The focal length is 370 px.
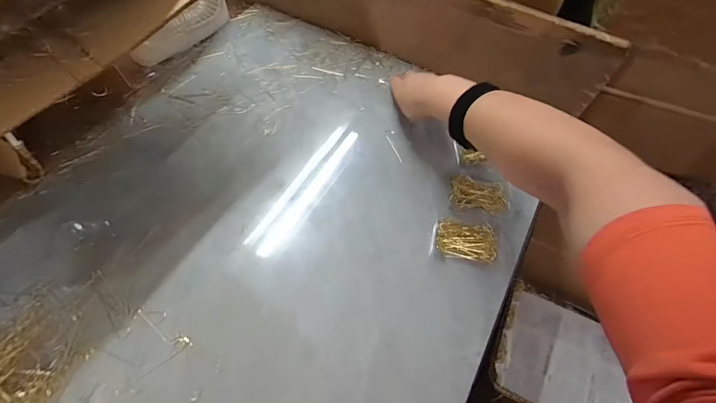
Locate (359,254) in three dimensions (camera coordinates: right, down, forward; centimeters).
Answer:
(0.1, 6.4, 45.1)

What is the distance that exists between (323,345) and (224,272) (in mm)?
146

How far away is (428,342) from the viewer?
40.6 centimetres

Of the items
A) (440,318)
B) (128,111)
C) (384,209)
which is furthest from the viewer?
(128,111)

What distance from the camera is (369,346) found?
40.2cm

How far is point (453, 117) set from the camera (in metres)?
0.407

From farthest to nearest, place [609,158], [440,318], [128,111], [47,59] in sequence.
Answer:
[128,111] → [440,318] → [47,59] → [609,158]

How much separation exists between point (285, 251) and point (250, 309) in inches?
3.06

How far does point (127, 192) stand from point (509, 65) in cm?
57.4

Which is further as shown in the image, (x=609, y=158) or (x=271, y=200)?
(x=271, y=200)

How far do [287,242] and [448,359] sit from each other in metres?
0.227

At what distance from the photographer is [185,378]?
37.1 cm

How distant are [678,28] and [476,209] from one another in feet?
1.166

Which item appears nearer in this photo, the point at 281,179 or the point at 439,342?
the point at 439,342

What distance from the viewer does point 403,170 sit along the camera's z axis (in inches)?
20.08

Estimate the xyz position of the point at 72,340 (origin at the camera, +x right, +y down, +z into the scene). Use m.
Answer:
(-0.302, 0.147, 0.388)

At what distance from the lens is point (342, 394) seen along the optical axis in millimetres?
378

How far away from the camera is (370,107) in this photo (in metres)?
0.574

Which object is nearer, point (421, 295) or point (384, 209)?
point (421, 295)

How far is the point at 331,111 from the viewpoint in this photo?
57.3cm

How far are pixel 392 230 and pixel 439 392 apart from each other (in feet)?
0.608

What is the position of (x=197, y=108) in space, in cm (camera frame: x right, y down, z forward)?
(-24.4, -14.1, 55.4)

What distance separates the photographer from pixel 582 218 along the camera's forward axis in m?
0.289
